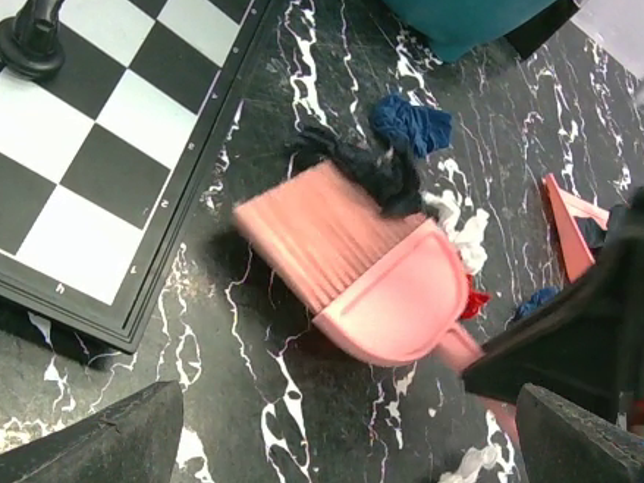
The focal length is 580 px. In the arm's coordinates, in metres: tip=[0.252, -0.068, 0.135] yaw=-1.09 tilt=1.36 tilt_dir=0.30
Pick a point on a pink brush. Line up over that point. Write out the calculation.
Pink brush: pixel (382, 281)
Spot straight below the gripper: (164, 466)
Error right in the image ≈ 0.088 m
Error up in the image ≈ 0.100 m
Image right, in the arm's axes = (cos(yaw), sin(yaw)) = (cos(-1.09), sin(-1.09)) = (0.462, -0.887)
Image up, in the arm's axes = (-sin(yaw), cos(yaw)) = (0.887, 0.462)
Move = error right × image right + error up × image up = 0.088 × (0.462, -0.887) + 0.100 × (0.887, 0.462) = (0.129, -0.032) m
Goal = tip + move = (0.252, -0.068) + (0.129, -0.032) = (0.381, -0.100) m
Length of the move = √(0.129² + (-0.032)²) = 0.133 m
Lined up before moving (within 0.02 m)? 0.133 ≥ 0.02, so no
